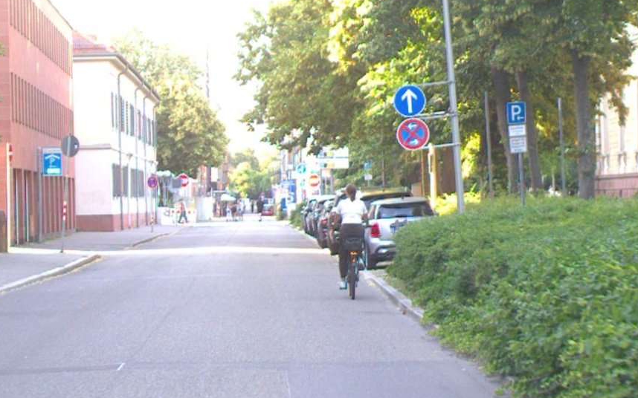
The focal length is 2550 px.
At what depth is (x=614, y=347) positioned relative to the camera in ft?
45.2

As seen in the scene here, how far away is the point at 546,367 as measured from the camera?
722 inches

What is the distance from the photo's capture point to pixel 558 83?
5751cm

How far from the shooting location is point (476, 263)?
3282 cm

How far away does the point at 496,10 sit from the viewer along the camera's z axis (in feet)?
166

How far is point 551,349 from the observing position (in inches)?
661

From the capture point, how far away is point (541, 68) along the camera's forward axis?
57.6 meters

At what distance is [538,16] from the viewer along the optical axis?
47.6 m
